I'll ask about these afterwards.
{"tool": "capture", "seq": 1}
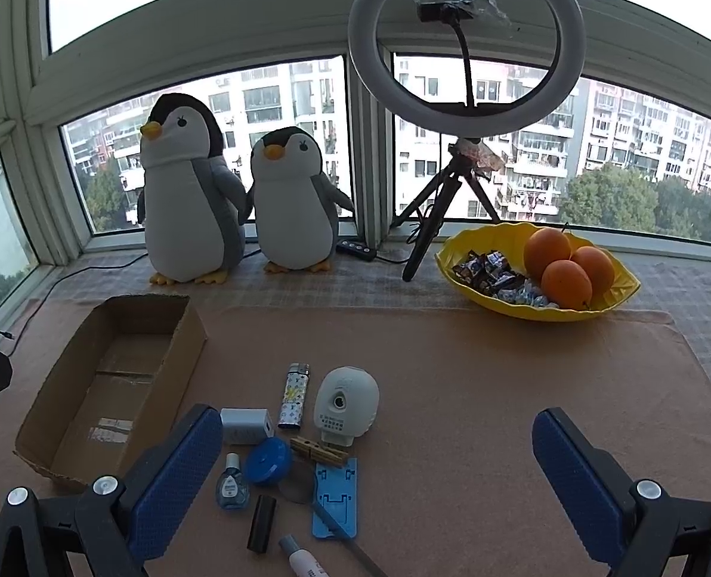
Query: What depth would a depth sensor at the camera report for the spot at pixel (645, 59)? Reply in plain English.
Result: 33.6 cm, roughly.
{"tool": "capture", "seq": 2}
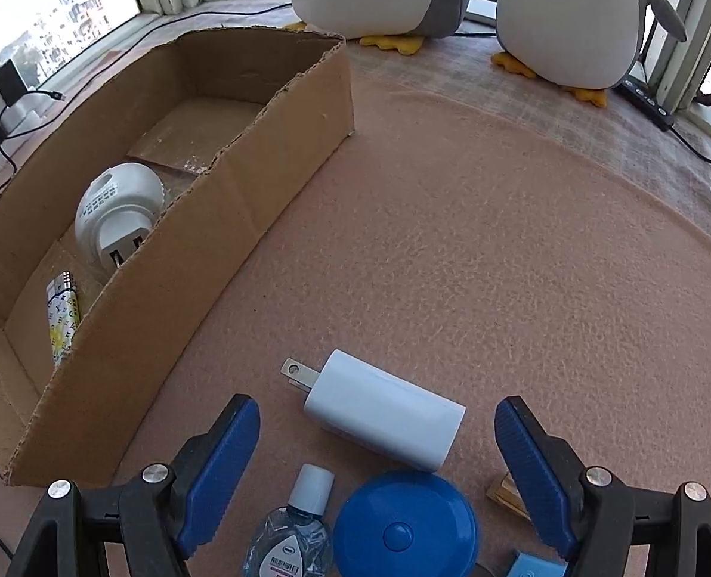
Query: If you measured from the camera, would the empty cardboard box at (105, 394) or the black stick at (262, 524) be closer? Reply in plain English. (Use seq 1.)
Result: The black stick is closer to the camera.
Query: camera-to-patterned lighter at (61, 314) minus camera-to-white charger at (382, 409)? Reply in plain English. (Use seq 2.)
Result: Approximately 4.8 cm.
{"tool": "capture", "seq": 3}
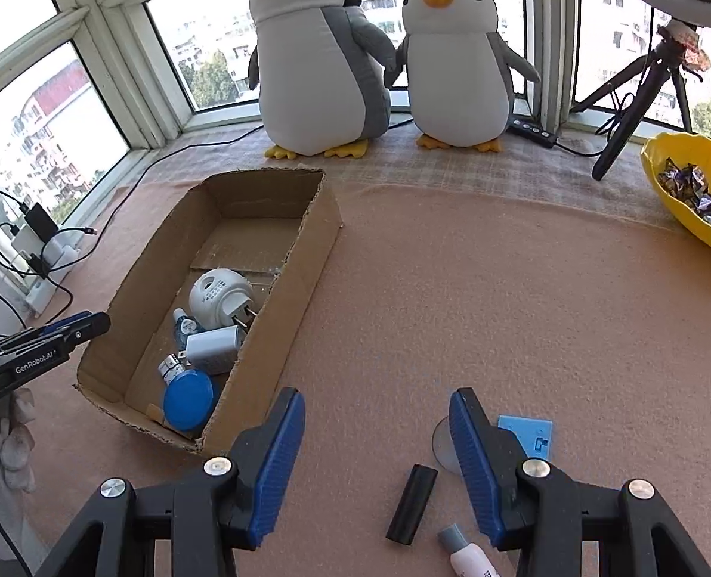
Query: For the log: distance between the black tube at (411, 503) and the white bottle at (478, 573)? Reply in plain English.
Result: That's roughly 6.1 cm.
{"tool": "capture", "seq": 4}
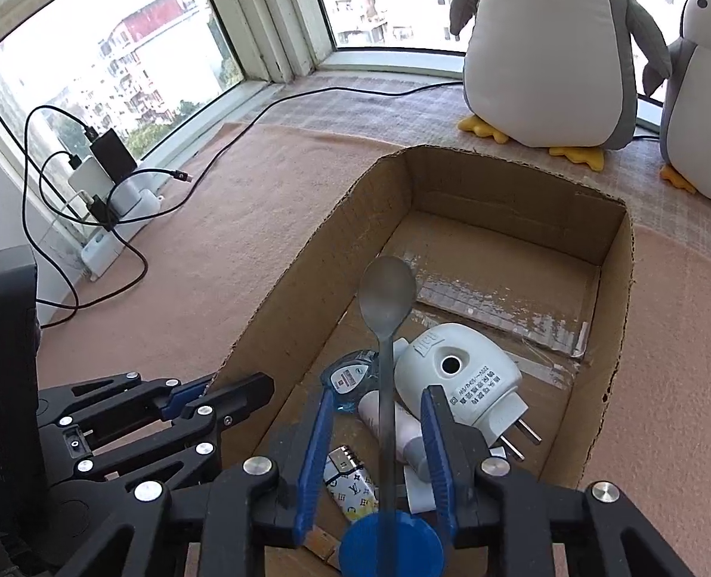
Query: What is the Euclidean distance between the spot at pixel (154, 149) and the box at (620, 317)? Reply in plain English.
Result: Roughly 58.1 cm in a straight line.
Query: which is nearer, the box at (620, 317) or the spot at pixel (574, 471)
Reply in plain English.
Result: The spot at pixel (574, 471) is nearer.
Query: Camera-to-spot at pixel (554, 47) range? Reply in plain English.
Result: About 22.2 cm.
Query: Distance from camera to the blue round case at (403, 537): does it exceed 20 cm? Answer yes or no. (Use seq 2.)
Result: no
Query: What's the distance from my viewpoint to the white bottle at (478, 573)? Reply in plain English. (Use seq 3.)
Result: About 15.1 cm.
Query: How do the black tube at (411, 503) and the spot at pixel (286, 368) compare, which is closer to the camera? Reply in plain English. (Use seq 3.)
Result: The black tube at (411, 503) is in front.
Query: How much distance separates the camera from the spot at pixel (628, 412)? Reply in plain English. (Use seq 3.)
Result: Roughly 19.4 cm from the viewpoint.
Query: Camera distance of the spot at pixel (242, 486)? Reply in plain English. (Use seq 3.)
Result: Close to 7.1 cm.
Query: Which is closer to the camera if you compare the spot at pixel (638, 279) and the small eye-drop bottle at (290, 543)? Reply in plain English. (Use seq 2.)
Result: Looks like the small eye-drop bottle at (290, 543).
